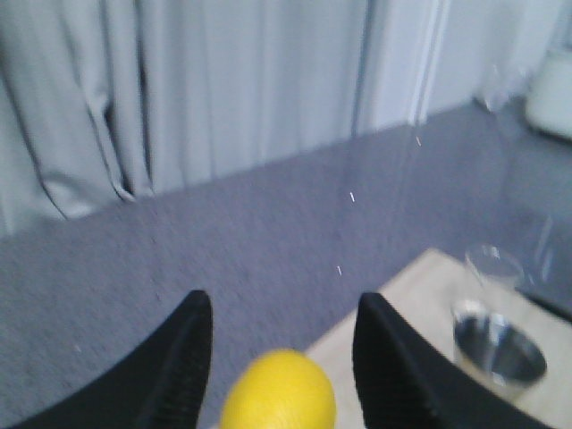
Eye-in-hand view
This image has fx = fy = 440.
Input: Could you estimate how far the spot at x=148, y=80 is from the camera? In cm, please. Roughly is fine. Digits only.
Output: 53
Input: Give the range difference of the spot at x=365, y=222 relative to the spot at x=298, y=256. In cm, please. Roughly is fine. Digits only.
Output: 9
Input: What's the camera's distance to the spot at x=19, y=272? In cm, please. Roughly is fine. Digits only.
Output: 44
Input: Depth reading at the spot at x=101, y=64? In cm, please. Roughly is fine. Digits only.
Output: 47
